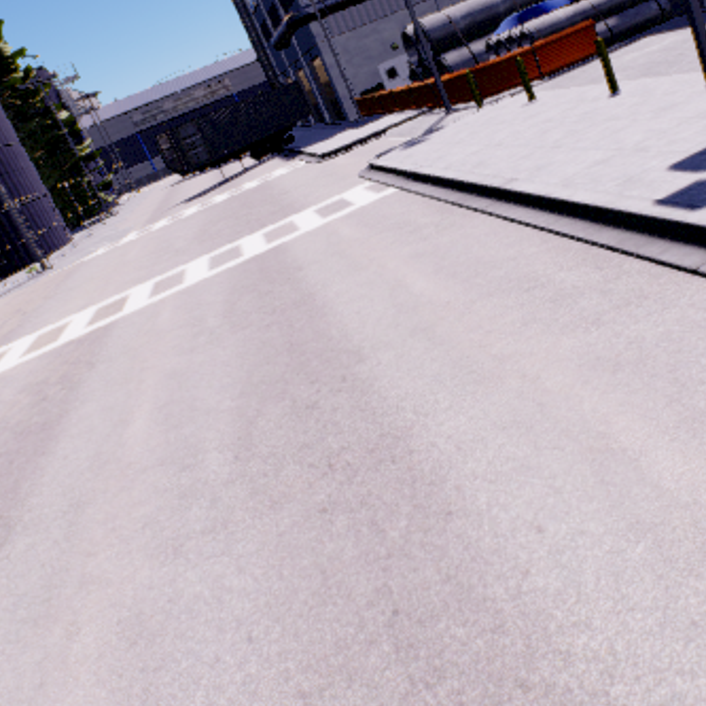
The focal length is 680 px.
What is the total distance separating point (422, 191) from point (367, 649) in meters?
10.7

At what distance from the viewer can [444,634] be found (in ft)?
12.4

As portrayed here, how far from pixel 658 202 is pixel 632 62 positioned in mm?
13136

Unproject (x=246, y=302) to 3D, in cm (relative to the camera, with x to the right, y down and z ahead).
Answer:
(-172, -92, 1156)

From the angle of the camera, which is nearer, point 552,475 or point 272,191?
point 552,475

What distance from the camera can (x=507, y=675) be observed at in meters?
3.40

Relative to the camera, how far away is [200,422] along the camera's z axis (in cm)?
773

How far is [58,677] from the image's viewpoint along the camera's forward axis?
16.3ft

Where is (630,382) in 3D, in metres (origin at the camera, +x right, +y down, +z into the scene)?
(2.02, 0.20, 4.87)

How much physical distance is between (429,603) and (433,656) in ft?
1.12

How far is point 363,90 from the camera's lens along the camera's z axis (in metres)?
39.8

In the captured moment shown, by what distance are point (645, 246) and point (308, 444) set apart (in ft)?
12.5

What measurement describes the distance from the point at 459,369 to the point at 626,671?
130 inches

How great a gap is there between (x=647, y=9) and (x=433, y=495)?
972 inches

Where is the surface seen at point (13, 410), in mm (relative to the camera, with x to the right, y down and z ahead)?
(-5234, 763, 11521)

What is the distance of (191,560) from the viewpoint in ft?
17.9

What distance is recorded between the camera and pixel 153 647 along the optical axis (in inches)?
188

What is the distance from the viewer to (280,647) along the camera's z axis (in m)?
4.25

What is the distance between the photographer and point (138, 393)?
31.5 ft

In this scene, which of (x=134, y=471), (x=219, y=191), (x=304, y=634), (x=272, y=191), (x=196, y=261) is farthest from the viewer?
(x=219, y=191)

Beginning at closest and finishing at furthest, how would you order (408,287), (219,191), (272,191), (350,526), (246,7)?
(350,526) < (408,287) < (272,191) < (219,191) < (246,7)

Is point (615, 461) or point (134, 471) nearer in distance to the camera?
point (615, 461)
